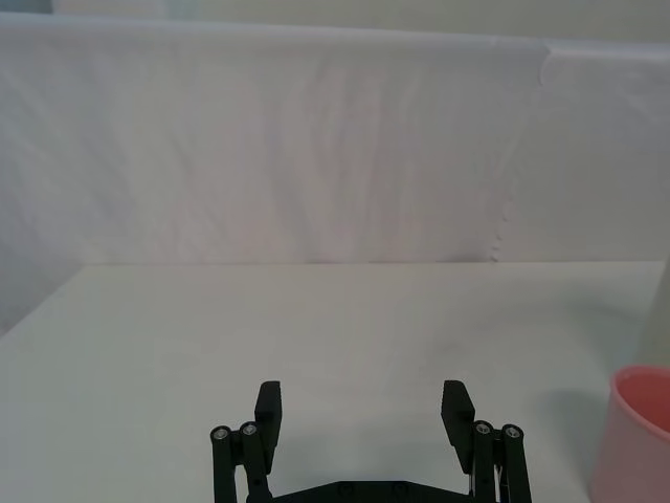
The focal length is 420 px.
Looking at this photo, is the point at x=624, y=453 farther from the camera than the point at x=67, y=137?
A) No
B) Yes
A
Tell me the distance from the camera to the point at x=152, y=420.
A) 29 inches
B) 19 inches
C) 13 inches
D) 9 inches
C
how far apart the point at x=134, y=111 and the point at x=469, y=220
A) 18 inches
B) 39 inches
A
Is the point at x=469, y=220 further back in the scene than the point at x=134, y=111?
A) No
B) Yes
B
